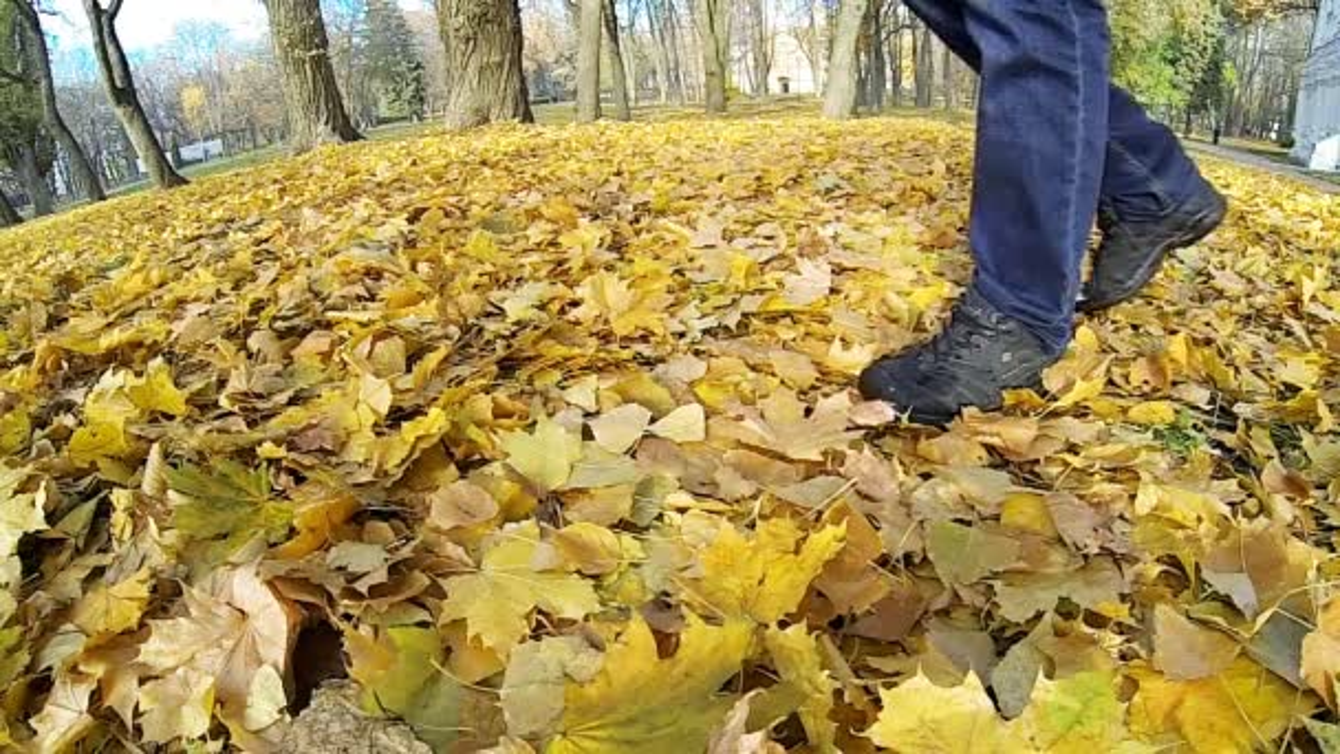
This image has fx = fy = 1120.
How long is the boot sole seen at (1162, 256), as best you can tell? (in cm) Digits only. 28
Tell me how wide the yellow maple leaf seen at (514, 591) is. (in cm) Digits only. 14
Work out how far the boot sole seen at (1162, 256) is from the camera's viewpoint. (in cm) Digits only. 175
Can you measure the yellow maple leaf seen at (514, 591) to the boot sole seen at (1162, 256)? (in cm) Digits only. 121
